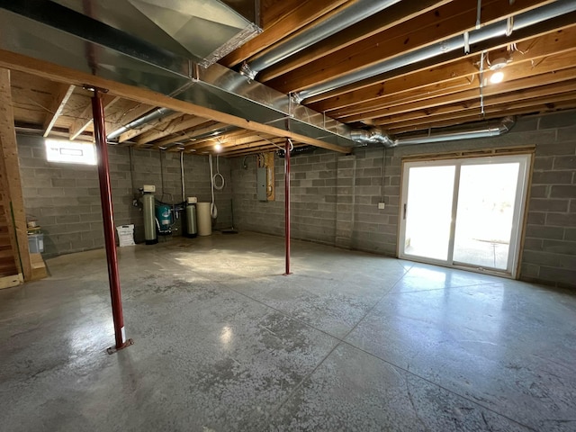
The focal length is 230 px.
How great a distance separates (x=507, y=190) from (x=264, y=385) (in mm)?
6501

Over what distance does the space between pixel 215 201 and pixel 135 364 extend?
5.55 meters

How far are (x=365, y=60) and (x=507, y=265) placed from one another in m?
3.59

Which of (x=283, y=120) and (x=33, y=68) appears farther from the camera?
(x=283, y=120)

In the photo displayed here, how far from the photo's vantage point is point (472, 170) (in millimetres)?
4234

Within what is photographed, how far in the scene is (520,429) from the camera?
1.19 meters

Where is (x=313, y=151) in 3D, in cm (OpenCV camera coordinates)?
(58, -146, 517)

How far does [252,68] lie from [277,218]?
14.7 ft

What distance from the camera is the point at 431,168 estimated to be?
13.1ft

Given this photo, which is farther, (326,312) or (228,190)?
(228,190)

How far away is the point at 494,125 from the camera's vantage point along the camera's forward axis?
3020mm

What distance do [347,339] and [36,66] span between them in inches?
113

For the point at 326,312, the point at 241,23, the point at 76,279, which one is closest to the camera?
the point at 241,23

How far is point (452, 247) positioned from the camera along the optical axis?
367cm

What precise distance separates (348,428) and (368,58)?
246cm

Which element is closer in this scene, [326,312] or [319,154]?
[326,312]

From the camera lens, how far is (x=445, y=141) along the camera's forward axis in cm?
349

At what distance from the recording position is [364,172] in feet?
14.5

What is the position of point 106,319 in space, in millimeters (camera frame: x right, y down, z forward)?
(-1743, 999, 2186)

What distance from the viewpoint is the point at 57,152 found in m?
4.25

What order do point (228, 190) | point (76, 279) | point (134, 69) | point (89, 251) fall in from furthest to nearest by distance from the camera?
point (228, 190) → point (89, 251) → point (76, 279) → point (134, 69)

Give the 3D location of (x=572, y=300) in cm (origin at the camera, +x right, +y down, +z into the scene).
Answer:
(326, 96, 260)

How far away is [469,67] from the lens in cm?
194
